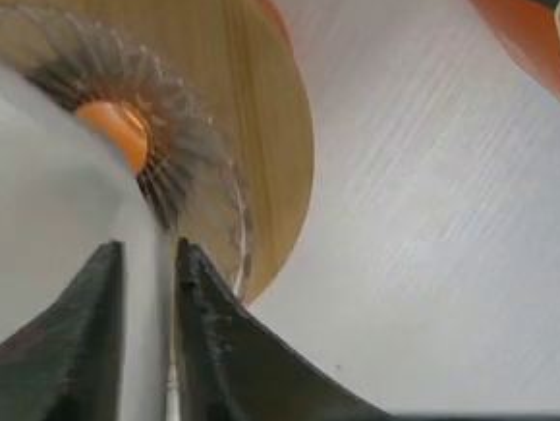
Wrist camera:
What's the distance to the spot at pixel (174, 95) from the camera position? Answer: ~7.6 in
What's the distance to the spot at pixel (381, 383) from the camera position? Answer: ~15.2 in
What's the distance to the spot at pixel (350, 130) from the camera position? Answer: ~13.4 in
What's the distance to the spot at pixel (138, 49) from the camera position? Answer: ~7.5 in
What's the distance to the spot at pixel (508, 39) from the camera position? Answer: ~10.7 in
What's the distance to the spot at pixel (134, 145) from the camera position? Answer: ~7.8 in
